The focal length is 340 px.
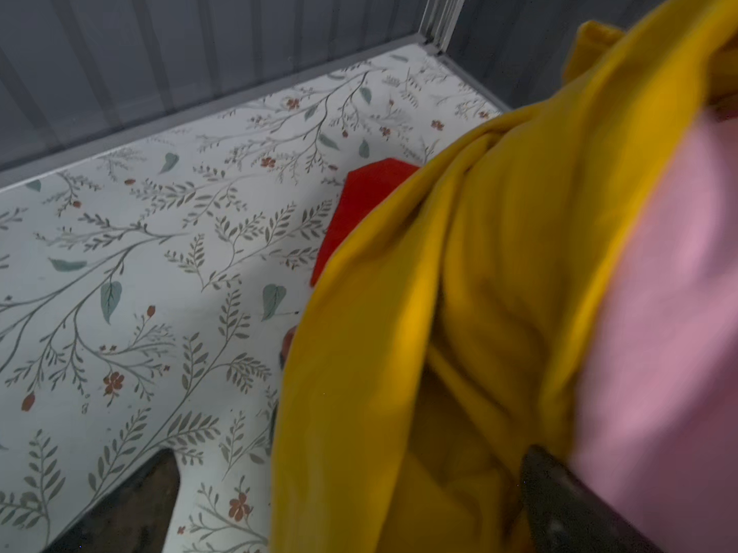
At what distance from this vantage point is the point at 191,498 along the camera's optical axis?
0.670ft

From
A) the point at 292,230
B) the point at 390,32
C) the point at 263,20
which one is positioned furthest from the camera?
the point at 390,32

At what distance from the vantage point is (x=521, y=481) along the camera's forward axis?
0.098 meters

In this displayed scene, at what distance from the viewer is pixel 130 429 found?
21.2cm

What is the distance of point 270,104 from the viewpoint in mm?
378

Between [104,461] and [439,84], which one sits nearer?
[104,461]

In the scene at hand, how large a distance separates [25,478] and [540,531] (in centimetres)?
26.7

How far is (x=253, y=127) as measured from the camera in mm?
356

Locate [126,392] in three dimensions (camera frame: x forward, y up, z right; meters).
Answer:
(0.221, -0.072, -0.162)

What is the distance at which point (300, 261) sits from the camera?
0.968 feet

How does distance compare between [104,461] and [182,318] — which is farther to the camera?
[182,318]

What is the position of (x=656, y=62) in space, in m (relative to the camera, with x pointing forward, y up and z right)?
(0.089, 0.050, 0.071)

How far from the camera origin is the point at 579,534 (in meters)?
0.074

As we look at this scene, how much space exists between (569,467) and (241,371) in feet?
0.691

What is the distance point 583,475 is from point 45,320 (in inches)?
12.34

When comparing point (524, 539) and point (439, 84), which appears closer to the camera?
point (524, 539)

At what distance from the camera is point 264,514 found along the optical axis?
8.23 inches

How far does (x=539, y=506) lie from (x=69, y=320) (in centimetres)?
29.4

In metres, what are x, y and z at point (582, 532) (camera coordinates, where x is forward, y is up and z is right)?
(0.074, -0.048, 0.043)

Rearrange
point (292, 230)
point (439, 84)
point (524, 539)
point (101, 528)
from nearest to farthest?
1. point (101, 528)
2. point (524, 539)
3. point (292, 230)
4. point (439, 84)

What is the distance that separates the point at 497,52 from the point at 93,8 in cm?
50.1

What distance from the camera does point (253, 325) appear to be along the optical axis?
0.853 ft

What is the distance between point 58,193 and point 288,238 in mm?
196
